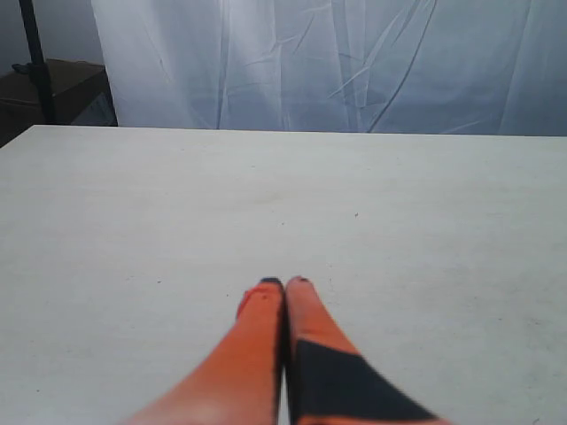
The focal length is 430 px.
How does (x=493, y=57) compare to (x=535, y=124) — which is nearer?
(x=493, y=57)

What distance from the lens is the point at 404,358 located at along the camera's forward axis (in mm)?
324

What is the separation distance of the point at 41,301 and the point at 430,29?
676 millimetres

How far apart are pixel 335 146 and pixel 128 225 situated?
0.315m

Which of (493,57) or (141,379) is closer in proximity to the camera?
(141,379)

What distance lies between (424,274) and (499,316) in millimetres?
68

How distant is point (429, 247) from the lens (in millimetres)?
438

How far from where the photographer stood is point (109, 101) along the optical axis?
868 millimetres

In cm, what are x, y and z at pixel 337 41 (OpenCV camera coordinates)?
(9.4, -25.9, 74.6)

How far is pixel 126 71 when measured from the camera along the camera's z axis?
0.762 meters

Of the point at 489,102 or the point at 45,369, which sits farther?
the point at 489,102

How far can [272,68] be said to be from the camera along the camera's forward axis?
77.1 cm

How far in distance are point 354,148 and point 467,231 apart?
0.221m

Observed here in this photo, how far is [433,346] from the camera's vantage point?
334 millimetres

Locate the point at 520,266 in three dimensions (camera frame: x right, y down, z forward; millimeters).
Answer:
(225, 69, 415)

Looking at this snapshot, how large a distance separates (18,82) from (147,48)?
28.2 centimetres

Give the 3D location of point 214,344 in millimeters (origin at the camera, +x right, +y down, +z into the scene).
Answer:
(-51, 115, 333)

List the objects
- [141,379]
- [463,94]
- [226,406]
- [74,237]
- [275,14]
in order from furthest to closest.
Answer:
[463,94]
[275,14]
[74,237]
[141,379]
[226,406]

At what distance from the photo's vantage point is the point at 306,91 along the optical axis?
2.596 ft

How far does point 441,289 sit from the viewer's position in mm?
386

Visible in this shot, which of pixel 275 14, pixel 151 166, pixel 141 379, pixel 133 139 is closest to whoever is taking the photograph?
pixel 141 379

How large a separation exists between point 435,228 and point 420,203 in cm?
5.0

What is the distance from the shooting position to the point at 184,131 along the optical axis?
0.681 metres
